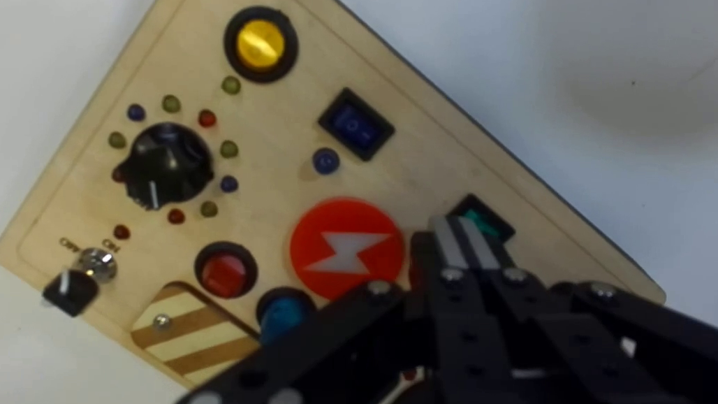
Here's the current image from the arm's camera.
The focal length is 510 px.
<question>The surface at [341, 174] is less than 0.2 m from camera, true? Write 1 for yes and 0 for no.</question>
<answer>1</answer>
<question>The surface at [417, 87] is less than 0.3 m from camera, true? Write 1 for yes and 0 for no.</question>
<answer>1</answer>
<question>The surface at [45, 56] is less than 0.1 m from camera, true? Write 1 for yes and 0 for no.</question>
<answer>0</answer>
